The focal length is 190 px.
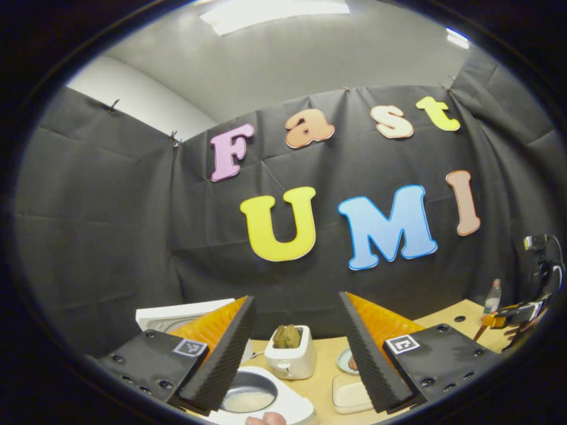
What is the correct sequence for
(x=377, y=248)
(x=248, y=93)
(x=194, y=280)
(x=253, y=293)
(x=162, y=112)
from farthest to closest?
(x=248, y=93) > (x=162, y=112) > (x=194, y=280) > (x=253, y=293) > (x=377, y=248)

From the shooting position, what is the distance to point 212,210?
2.972 ft

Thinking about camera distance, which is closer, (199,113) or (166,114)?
(166,114)

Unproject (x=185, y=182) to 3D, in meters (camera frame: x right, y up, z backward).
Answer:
(-0.590, 0.203, -1.009)

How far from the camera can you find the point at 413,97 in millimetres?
648

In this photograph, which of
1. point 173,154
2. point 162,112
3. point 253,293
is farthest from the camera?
point 162,112

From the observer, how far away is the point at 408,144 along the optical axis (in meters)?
0.640

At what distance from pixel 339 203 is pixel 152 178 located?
101.9 centimetres

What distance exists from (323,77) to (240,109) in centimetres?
114.8

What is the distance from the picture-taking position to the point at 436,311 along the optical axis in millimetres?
524

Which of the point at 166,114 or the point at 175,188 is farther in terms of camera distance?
the point at 166,114

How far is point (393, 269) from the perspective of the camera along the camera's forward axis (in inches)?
23.63

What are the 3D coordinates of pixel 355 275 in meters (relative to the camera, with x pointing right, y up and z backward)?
(0.275, -0.279, -0.653)

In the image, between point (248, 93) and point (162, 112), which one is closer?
point (162, 112)

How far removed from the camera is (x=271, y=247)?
0.775 meters

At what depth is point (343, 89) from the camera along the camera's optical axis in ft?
2.632

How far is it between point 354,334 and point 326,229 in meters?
0.638

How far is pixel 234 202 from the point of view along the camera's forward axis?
0.878m

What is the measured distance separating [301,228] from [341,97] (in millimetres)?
808

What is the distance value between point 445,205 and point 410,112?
0.544 meters

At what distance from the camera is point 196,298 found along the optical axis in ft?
2.733

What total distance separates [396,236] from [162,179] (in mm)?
1267

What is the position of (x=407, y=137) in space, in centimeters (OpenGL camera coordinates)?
(54.6, 38.5, -64.2)
